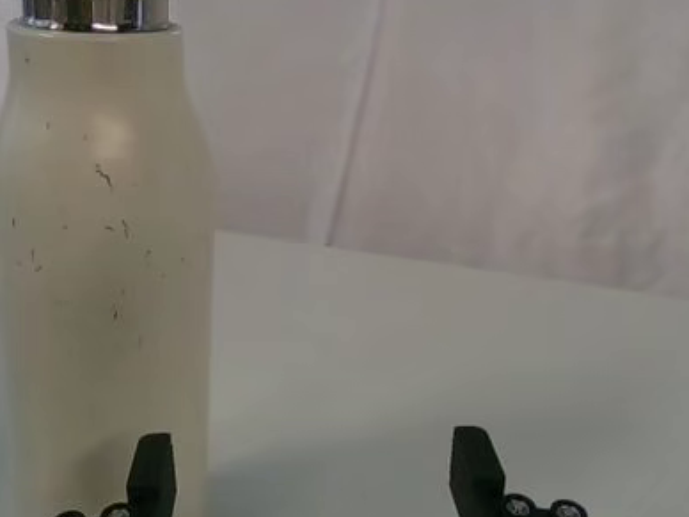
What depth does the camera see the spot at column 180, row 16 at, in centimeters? Somewhere near 57.1 centimeters.
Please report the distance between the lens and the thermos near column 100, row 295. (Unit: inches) It's roughly 7.3 inches from the lens.
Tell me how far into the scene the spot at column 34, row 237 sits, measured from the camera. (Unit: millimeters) I'd estimate 179 millimeters.
